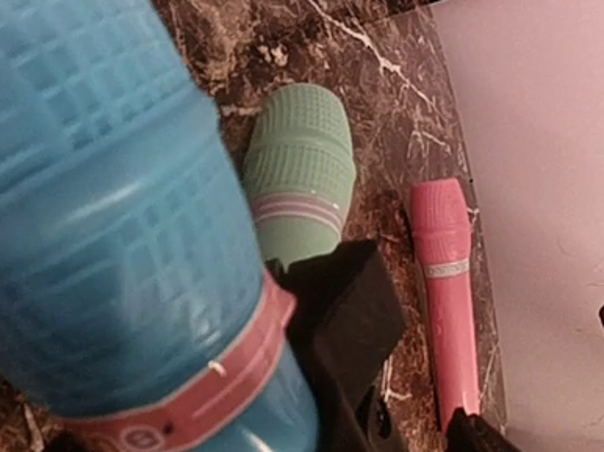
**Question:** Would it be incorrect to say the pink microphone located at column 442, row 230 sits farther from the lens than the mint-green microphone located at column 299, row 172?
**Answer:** no

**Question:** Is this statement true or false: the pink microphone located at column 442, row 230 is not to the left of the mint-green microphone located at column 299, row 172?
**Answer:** true

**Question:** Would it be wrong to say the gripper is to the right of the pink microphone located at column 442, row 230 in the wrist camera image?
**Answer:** yes

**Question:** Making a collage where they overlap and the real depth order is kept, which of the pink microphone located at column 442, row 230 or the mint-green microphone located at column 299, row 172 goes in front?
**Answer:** the mint-green microphone

